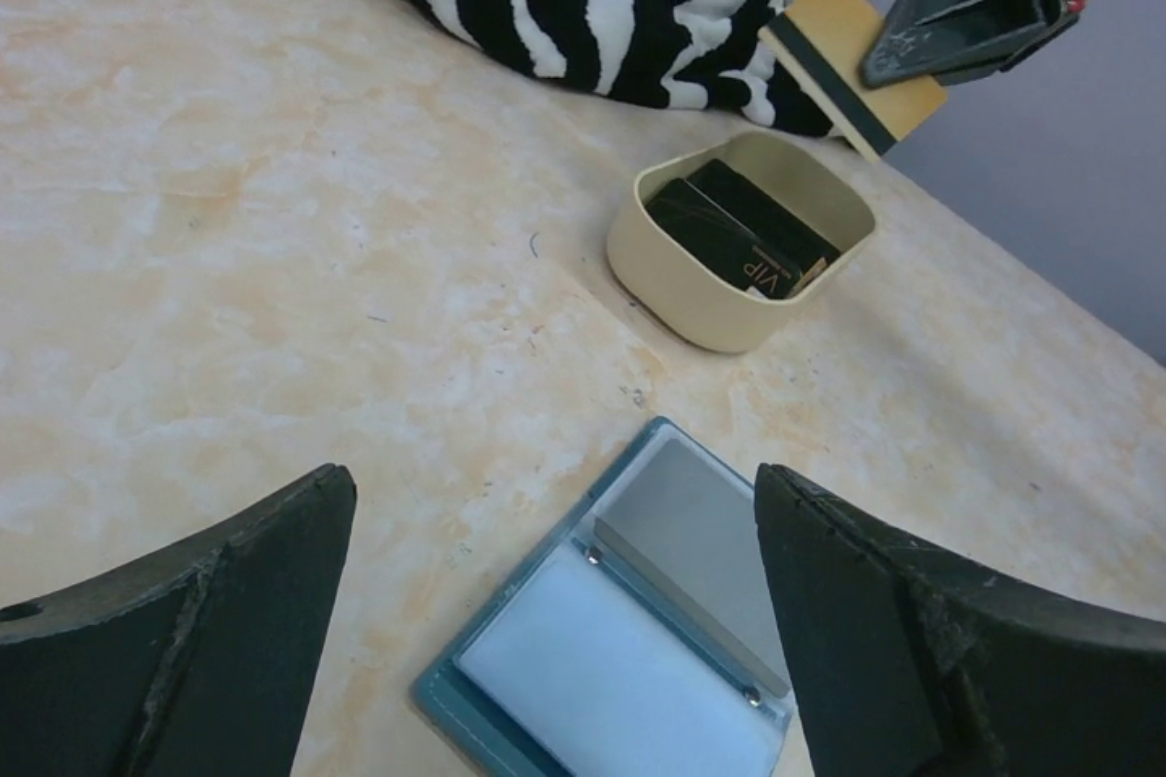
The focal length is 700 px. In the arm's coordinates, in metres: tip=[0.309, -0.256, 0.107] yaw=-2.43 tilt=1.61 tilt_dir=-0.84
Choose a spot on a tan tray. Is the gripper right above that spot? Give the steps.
Tan tray: at (716, 316)
Going straight down, the gripper lands at: (458, 641)
Error right in the image ≈ 0.106 m
Error up in the image ≈ 0.164 m
Image right, in the arm's axes = (cos(yaw), sin(yaw)) = (cos(-2.43), sin(-2.43)) = (-0.757, -0.653)
Image up, in the arm's axes = (-sin(yaw), cos(yaw)) = (0.653, -0.757)
Move = error right × image right + error up × image up = 0.106 × (-0.757, -0.653) + 0.164 × (0.653, -0.757) = (0.027, -0.193) m
Target = tip + move = (0.309, -0.256) + (0.027, -0.193) = (0.336, -0.449) m
Distance to move = √(0.027² + (-0.193)²) = 0.195 m
Lined up (within 0.02 m)? 0.195 ≥ 0.02, so no
